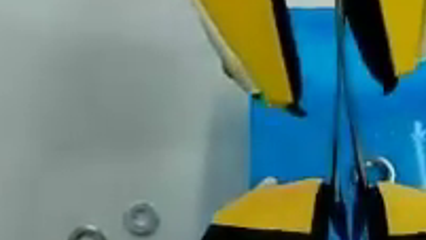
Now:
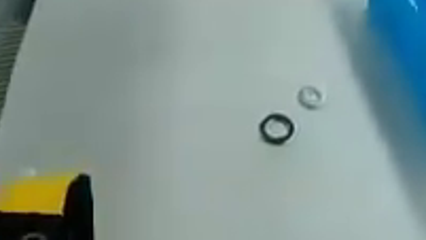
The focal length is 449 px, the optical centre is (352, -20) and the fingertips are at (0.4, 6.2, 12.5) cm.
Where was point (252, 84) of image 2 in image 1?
[93, 187]
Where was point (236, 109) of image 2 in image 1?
[61, 215]
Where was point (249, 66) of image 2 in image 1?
[101, 162]
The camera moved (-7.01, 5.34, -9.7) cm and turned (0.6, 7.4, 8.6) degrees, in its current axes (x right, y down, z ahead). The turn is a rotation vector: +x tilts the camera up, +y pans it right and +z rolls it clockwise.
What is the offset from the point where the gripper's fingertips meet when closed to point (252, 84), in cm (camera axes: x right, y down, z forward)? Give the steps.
Same point in image 1: (93, 187)
Lens distortion: too large to triangulate
Depth ≈ 24.4 cm
Right of the camera ≈ -5.6 cm
Down from the camera ≈ 5.8 cm
Offset = (right, down, depth) - fingertips = (-5.6, 5.8, 24.4) - (0.4, 6.2, 12.5) = (-6.0, -0.4, 11.9) cm
Between the fingers? no
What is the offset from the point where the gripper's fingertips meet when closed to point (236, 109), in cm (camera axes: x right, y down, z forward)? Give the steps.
Same point in image 1: (61, 215)
Lens distortion: too large to triangulate
Depth ≈ 22.9 cm
Right of the camera ≈ -6.3 cm
Down from the camera ≈ 6.9 cm
Offset = (right, down, depth) - fingertips = (-6.3, 6.9, 22.9) - (0.4, 6.2, 12.5) = (-6.7, 0.7, 10.4) cm
Between the fingers? no
